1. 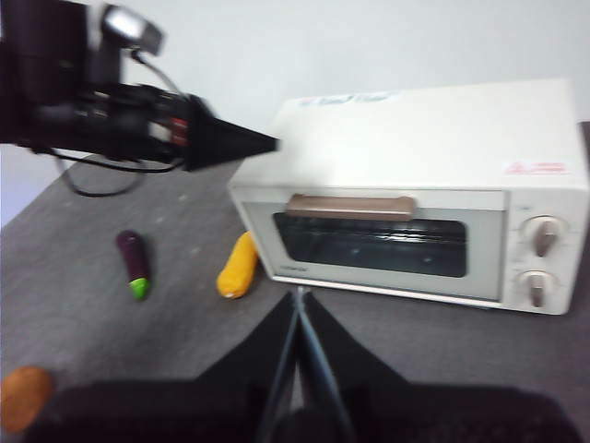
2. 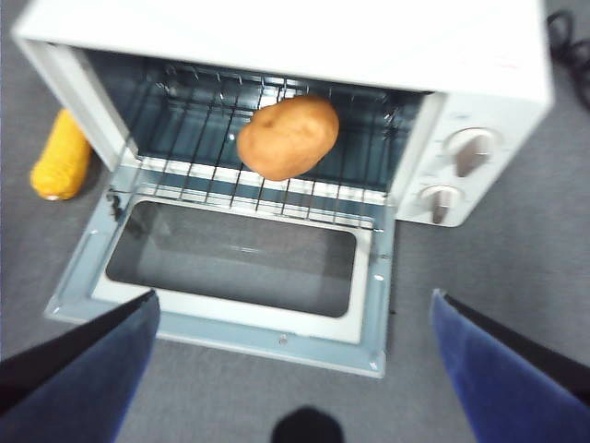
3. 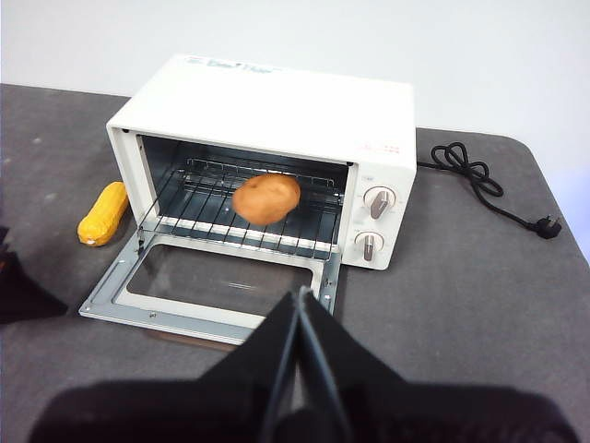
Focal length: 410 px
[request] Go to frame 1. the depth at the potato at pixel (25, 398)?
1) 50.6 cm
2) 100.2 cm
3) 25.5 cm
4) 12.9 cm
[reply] 1) 50.6 cm
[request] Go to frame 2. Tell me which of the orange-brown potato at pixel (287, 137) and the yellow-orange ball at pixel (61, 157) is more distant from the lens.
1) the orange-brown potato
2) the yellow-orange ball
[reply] 2) the yellow-orange ball
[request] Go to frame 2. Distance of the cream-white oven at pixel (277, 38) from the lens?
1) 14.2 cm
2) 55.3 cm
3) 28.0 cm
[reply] 3) 28.0 cm
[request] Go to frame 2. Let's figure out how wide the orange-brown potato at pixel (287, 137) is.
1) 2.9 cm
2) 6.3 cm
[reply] 2) 6.3 cm
